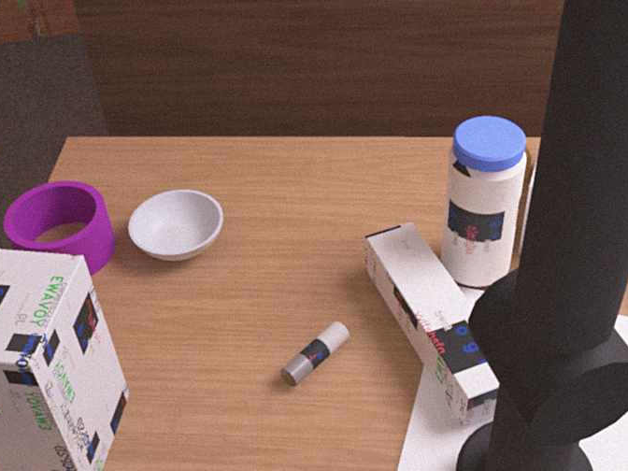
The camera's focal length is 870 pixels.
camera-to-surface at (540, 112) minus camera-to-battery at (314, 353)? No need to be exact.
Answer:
Estimated 14 inches.
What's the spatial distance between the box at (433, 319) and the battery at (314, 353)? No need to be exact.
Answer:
About 4 inches apart.
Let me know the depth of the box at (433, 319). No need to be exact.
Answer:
I'd estimate 27 inches.
